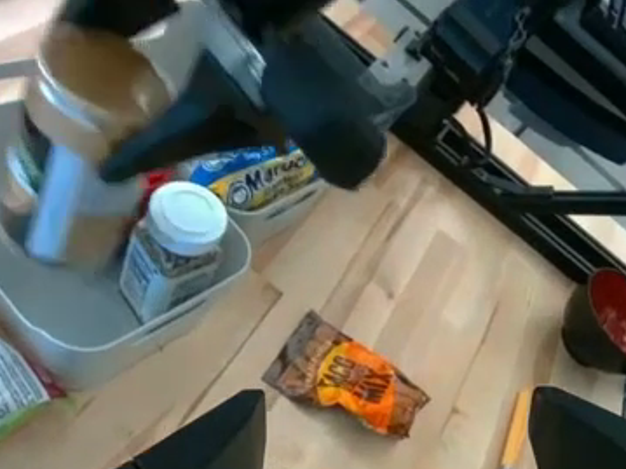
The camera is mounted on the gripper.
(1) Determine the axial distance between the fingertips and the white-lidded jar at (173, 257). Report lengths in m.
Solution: 0.224
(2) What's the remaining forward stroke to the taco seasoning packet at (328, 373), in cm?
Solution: 30.2
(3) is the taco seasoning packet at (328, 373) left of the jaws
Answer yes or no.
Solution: Yes.
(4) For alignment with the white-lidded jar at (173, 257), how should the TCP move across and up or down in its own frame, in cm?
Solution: left 11.4, down 2.7
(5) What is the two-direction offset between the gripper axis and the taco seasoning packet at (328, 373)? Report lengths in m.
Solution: left 0.028, down 0.140
